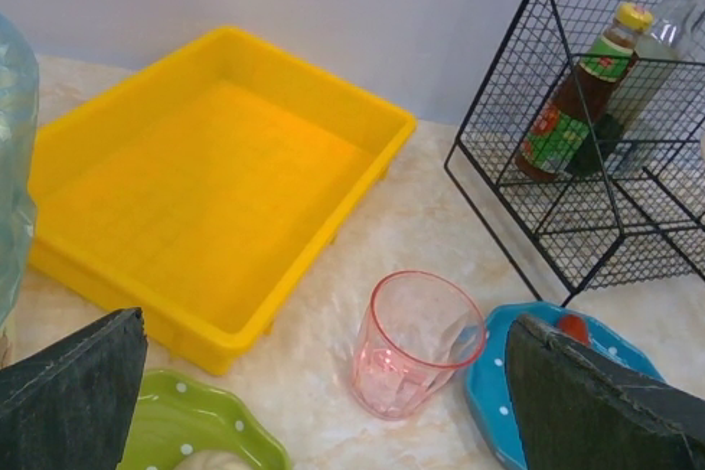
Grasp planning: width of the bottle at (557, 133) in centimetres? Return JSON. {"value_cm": 4.7}
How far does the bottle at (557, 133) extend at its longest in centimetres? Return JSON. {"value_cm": 19.3}
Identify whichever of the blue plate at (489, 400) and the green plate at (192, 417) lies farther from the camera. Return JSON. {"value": "blue plate"}
